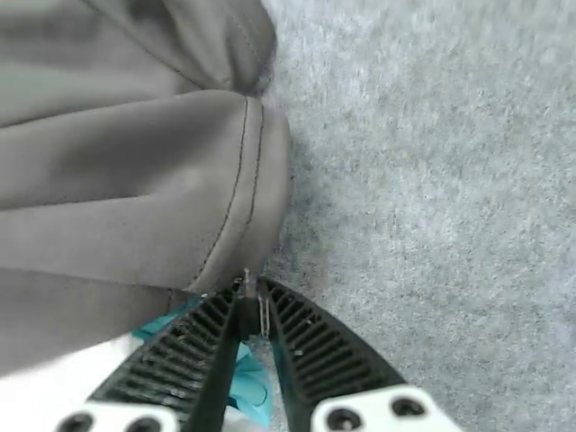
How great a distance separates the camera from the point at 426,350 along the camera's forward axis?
0.222 meters

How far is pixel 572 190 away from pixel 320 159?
124mm

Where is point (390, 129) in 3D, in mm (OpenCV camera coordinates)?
(53, -39, 193)

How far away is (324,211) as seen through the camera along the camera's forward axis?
0.203 meters

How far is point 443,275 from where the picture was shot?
21.1 centimetres

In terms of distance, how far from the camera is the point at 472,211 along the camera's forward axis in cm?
20.3

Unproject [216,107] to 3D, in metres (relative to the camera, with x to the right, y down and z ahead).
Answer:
(-0.022, -0.037, 0.144)

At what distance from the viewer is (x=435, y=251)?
0.682 ft

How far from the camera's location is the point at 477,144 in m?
0.195

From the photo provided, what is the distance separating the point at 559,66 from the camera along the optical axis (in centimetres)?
18.7

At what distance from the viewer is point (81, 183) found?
0.413ft

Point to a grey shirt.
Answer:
(117,162)

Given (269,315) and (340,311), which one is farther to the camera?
(340,311)

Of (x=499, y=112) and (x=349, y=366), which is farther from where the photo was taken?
(x=499, y=112)

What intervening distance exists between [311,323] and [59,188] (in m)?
0.085

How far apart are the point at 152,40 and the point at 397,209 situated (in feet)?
0.435

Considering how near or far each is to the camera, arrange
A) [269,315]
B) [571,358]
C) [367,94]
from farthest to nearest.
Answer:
1. [571,358]
2. [367,94]
3. [269,315]

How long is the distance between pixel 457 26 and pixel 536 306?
14.7 centimetres
